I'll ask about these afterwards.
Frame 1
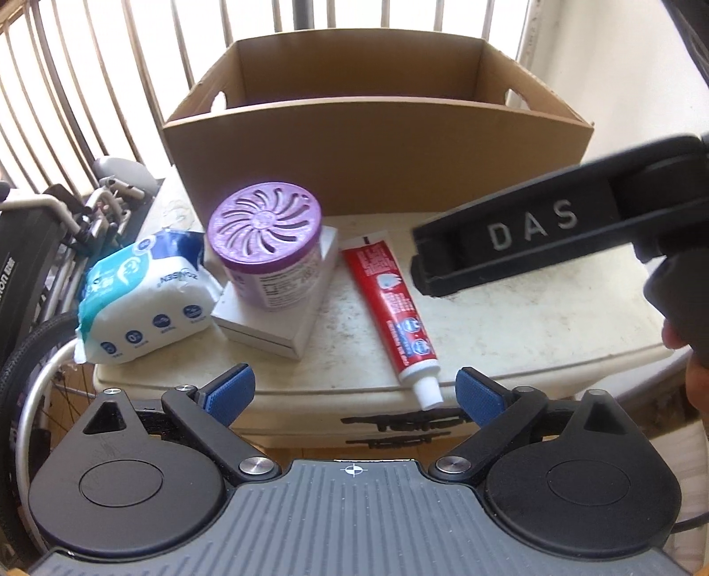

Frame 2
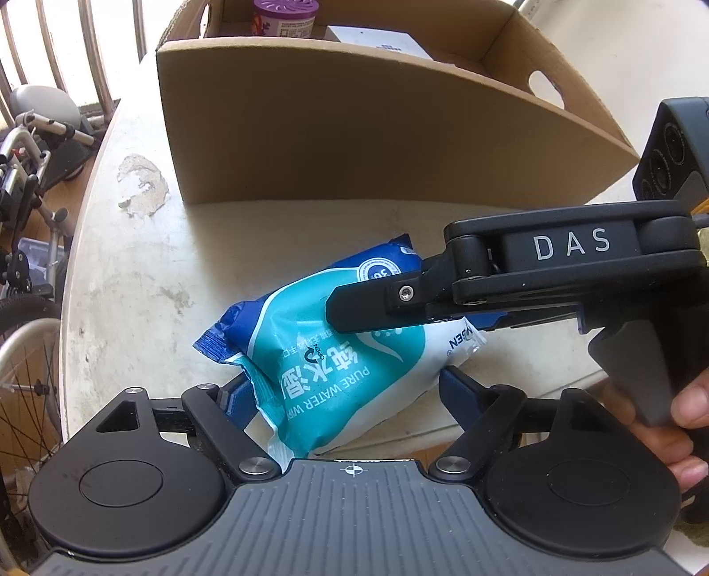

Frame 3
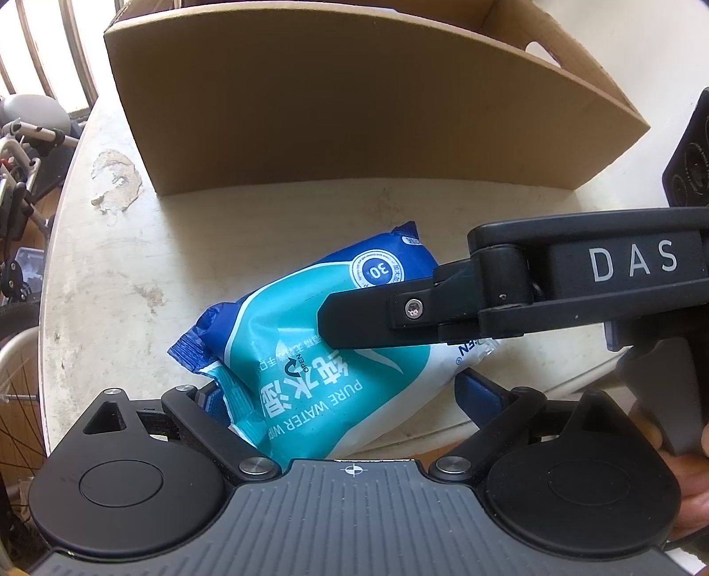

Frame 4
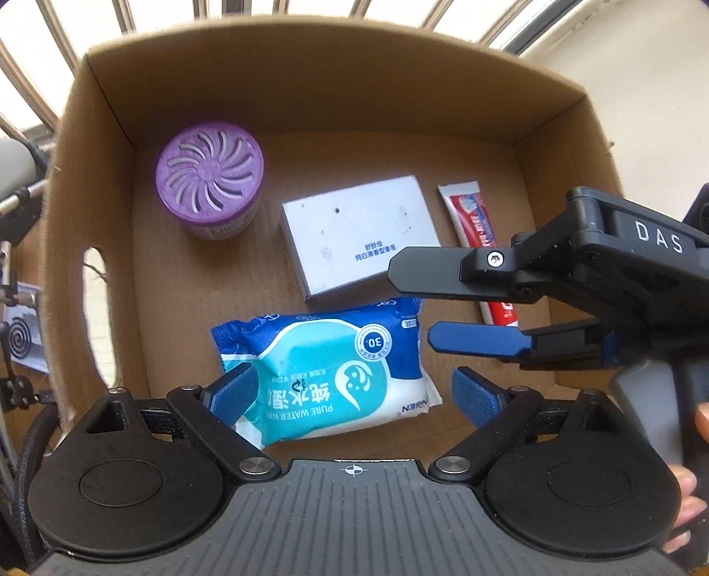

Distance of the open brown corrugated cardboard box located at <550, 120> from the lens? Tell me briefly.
9 in, roughly.
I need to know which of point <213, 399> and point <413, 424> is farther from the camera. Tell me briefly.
I'd go with point <413, 424>.
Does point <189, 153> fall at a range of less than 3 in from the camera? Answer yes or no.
no
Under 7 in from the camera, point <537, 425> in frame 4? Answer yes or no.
yes
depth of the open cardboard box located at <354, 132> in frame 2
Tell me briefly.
I'd say 9 in.
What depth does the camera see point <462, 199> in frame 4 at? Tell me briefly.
The depth is 10 in.
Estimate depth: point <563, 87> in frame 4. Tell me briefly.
It's about 7 in away.
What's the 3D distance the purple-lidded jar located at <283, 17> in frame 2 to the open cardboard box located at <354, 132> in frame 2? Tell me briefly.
They're about 5 in apart.
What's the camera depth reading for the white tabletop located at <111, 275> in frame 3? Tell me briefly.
I'd estimate 8 in.
